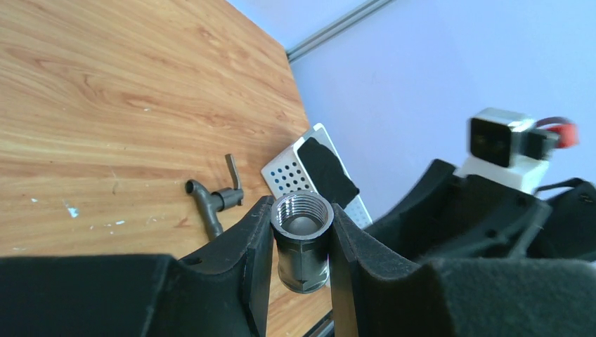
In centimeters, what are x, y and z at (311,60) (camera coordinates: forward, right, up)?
(95.6, 2.6, 35.2)

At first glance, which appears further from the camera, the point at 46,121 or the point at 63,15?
the point at 63,15

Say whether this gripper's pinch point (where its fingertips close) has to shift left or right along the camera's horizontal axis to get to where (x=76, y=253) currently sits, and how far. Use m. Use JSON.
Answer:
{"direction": "left", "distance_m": 0.193}

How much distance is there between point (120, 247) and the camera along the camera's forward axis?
28.7 cm

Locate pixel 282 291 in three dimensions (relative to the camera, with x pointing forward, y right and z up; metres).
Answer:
(0.473, -0.033, -0.188)

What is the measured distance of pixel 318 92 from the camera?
938mm

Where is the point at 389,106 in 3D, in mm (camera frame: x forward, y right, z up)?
(840, 237, 181)

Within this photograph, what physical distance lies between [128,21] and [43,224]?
0.965 ft

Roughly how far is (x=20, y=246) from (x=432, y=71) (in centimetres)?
85.6

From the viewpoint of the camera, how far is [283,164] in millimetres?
521

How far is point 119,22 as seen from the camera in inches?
15.29

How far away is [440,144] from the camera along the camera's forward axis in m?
0.777

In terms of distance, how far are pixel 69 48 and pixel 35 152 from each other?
0.131m

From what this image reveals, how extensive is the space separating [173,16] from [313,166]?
35.2 centimetres

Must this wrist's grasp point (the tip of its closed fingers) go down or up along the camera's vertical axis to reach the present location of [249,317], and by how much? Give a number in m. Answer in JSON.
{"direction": "down", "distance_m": 0.018}

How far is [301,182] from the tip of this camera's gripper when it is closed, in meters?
0.372

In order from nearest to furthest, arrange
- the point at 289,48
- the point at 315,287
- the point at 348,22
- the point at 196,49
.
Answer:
the point at 315,287, the point at 196,49, the point at 348,22, the point at 289,48

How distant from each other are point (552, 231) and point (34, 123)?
0.460 meters

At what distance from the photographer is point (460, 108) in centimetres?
76.1

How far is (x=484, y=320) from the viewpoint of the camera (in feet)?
0.100

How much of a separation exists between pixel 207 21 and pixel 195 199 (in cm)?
38.3

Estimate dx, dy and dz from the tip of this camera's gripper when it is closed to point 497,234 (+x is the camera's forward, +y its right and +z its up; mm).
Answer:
(58, 134, -25)

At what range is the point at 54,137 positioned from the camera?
0.892 feet

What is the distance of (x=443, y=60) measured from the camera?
0.782 metres

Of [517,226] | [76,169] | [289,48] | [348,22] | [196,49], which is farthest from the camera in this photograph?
[289,48]

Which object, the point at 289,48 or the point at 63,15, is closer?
the point at 63,15

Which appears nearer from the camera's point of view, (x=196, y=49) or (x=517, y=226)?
(x=517, y=226)
